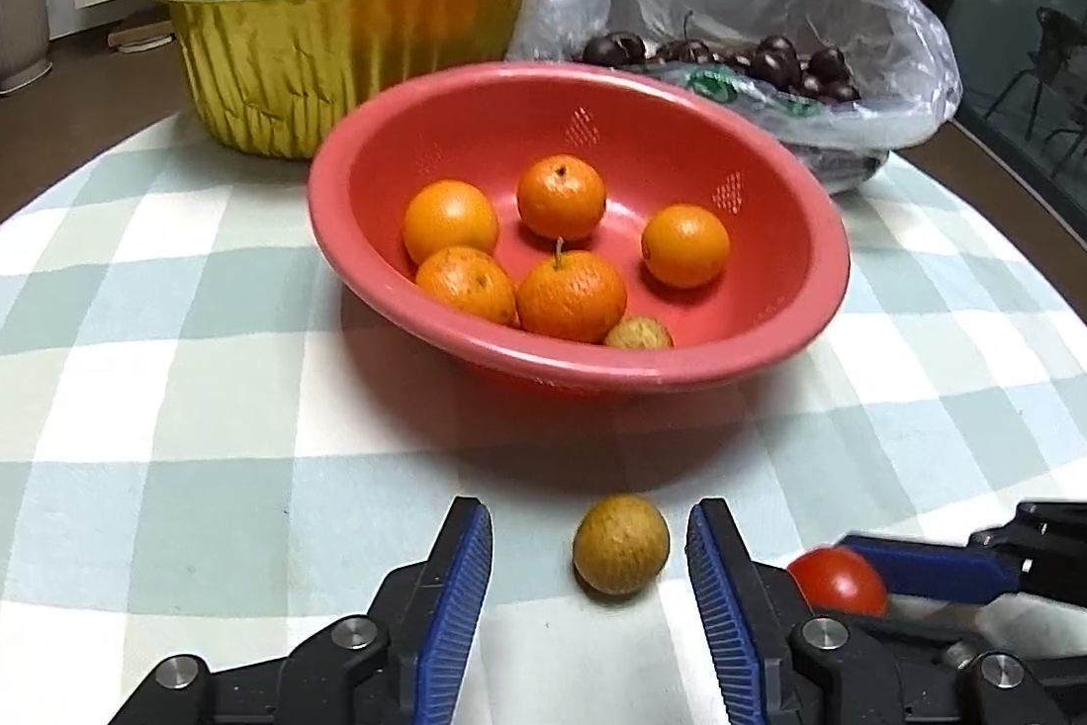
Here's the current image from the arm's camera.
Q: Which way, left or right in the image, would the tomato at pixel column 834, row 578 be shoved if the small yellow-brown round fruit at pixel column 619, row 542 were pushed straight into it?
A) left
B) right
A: B
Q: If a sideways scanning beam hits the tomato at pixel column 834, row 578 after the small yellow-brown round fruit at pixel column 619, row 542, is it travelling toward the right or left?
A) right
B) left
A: A
